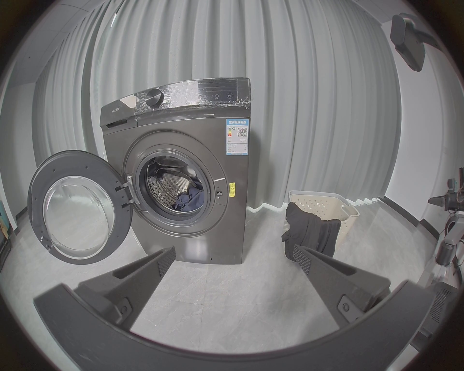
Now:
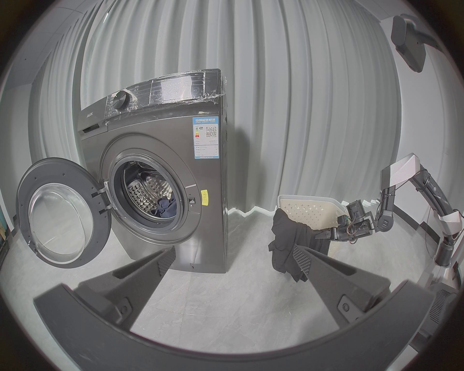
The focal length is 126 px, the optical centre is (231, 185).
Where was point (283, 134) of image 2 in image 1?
[291, 135]
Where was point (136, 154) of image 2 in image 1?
[167, 149]
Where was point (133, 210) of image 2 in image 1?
[155, 204]
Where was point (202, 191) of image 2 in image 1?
[230, 184]
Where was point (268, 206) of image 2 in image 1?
[276, 202]
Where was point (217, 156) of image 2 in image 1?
[245, 153]
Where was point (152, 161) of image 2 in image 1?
[184, 156]
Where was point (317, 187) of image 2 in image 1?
[321, 185]
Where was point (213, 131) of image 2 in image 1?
[244, 131]
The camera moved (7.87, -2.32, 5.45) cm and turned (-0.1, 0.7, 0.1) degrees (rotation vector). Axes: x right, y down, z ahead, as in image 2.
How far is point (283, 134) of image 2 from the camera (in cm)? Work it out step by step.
In image 1: (291, 135)
Lens distortion: too large to triangulate
Depth: about 82.1 cm
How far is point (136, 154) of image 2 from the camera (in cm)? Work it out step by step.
In image 1: (167, 149)
Lens distortion: too large to triangulate
Depth: about 33.3 cm
